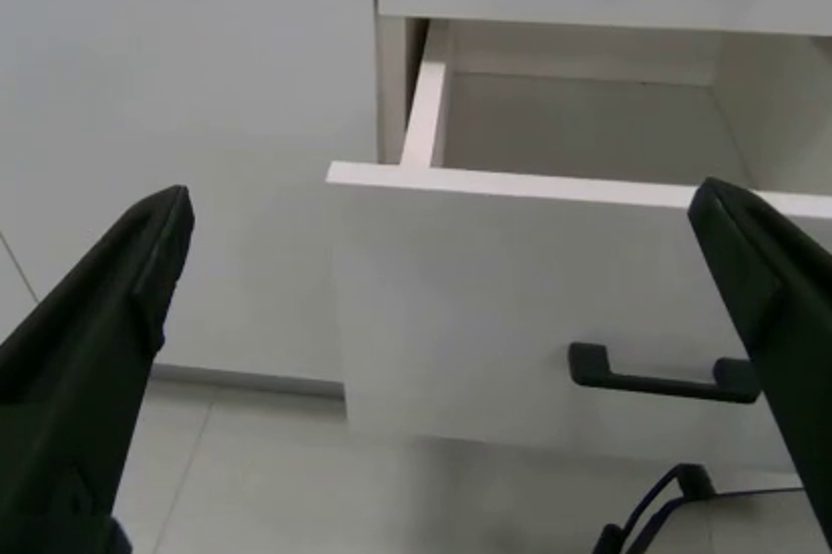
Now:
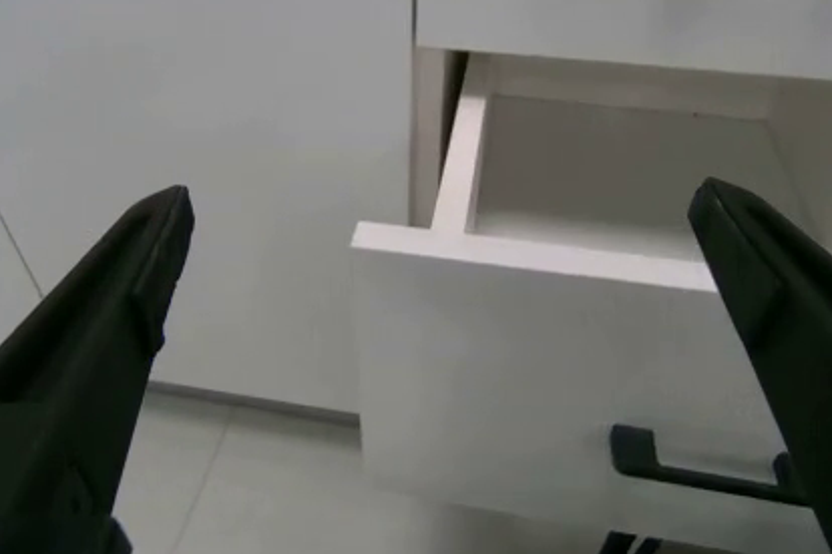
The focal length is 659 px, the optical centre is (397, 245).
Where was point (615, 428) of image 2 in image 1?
[573, 346]
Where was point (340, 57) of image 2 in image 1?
[308, 29]
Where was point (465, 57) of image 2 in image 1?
[425, 28]
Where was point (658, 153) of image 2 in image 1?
[610, 119]
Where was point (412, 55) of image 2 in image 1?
[375, 22]
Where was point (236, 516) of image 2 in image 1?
[225, 489]
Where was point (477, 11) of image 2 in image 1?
out of view
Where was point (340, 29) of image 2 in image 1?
[307, 2]
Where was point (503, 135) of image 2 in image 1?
[465, 108]
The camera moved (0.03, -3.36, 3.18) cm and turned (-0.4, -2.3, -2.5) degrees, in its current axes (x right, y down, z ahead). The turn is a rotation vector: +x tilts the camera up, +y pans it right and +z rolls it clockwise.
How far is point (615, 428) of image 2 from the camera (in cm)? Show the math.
Same point in image 1: (573, 346)
Lens distortion: small
With the camera's turn undone = (573, 346) rotated by (0.4, 2.3, 2.5) degrees = (597, 351)
Disparity in y = 351 - 428 = -77 px
Pixels from centre = 351 - 245 = 106 px
Depth = (focal length * move down - pixels from centre * move ahead) / disparity = (659 * (-3.36) - 106 * 3.18) / (-77) = (-2214.24 - 337.08) / (-77) = -2551.32 / (-77) = 33.1 cm
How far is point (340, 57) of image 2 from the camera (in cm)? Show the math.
Same point in image 1: (308, 29)
Lens distortion: small
With the camera's turn undone = (308, 29) rotated by (0.4, 2.3, 2.5) degrees = (344, 22)
Disparity in y = 22 - 57 = -35 px
Pixels from centre = 22 - 245 = -223 px
Depth = (focal length * move down - pixels from centre * move ahead) / disparity = (659 * (-3.36) - (-223) * 3.18) / (-35) = (-2214.24 - (-709.14)) / (-35) = -1505.1 / (-35) = 43.0 cm
